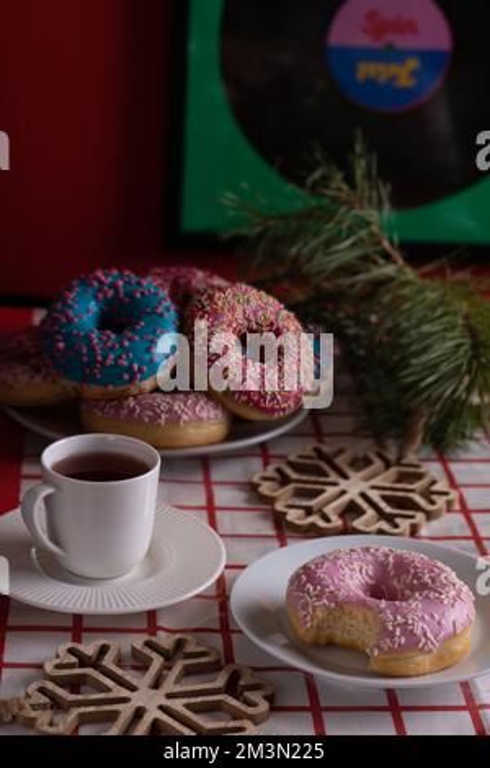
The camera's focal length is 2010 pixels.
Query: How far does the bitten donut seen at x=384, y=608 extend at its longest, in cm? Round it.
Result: approximately 9cm
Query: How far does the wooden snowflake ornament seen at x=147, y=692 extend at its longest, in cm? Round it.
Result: approximately 12cm
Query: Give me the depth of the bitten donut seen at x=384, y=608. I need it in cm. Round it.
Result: approximately 97cm
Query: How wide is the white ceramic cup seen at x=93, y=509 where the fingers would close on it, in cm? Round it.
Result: approximately 7cm
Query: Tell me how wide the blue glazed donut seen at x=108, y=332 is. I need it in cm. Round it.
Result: approximately 8cm
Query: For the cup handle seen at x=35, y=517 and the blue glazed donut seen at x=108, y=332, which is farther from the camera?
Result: the blue glazed donut
